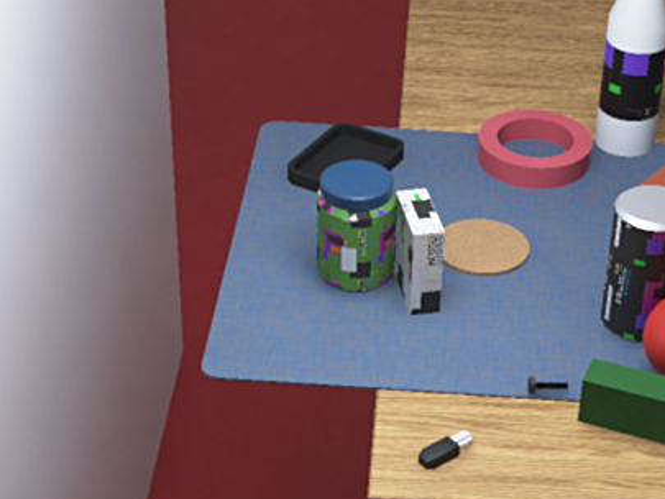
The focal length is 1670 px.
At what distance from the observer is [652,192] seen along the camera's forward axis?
137.9 cm

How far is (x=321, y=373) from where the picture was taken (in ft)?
4.508

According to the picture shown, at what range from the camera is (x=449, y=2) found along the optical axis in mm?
1942

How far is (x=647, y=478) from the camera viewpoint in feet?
4.183

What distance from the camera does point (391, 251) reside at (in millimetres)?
1460

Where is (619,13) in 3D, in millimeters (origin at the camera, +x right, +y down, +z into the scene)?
(274, -224, 1591)

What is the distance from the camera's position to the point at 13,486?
1.514 meters

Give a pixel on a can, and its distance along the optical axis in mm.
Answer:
[646, 256], 1357 mm

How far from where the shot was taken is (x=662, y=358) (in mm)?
1333

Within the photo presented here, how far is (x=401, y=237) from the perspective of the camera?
1.443 metres
